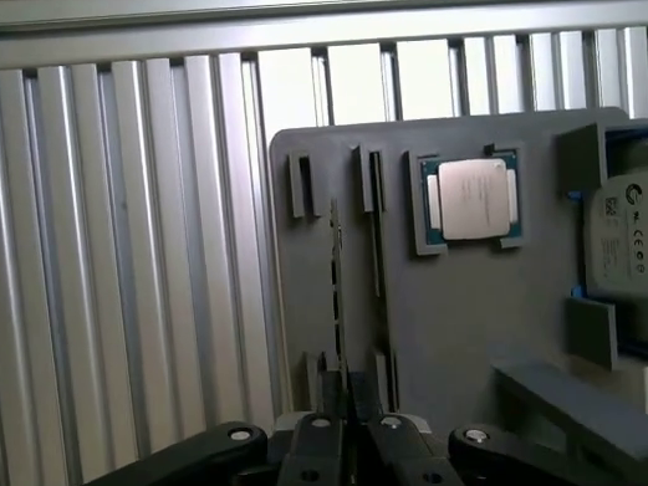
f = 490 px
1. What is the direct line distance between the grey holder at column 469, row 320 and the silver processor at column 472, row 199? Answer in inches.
Around 2.7 inches
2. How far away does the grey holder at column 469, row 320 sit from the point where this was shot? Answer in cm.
Around 27.7 centimetres
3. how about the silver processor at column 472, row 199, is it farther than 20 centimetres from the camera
Yes
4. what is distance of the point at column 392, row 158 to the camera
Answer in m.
Around 0.269 metres
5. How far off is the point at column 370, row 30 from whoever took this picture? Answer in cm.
Around 27.6 centimetres
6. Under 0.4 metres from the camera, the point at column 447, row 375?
Yes
